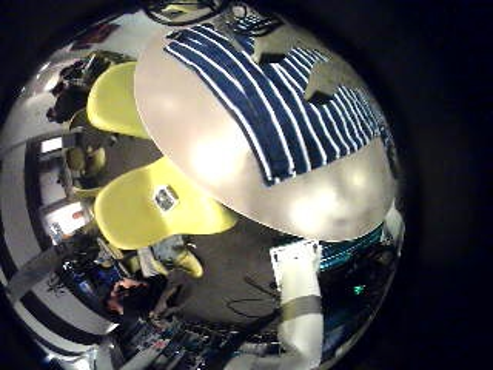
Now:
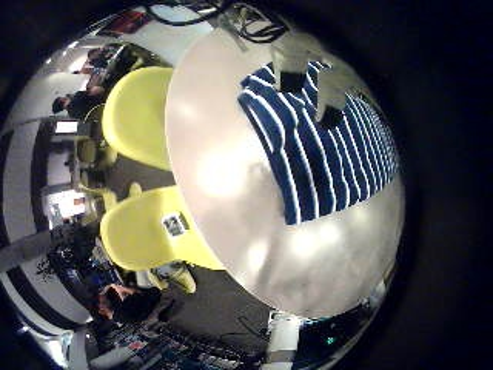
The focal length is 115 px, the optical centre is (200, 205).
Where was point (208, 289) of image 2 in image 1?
[215, 268]
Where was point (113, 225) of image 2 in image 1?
[106, 205]
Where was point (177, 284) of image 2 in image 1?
[183, 268]
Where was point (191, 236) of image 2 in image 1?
[182, 205]
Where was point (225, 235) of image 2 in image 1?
[186, 147]
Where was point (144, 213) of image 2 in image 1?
[134, 191]
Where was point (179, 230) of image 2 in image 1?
[169, 201]
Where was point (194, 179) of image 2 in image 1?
[157, 116]
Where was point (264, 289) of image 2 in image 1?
[240, 195]
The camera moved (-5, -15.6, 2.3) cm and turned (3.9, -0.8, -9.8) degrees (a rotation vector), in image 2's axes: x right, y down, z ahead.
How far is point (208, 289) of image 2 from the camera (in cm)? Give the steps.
Same point in image 1: (215, 268)
Lens distortion: too large to triangulate
Depth ≈ 130.3 cm
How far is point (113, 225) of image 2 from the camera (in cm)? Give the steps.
Same point in image 1: (106, 205)
Lens distortion: too large to triangulate
Depth ≈ 50.4 cm
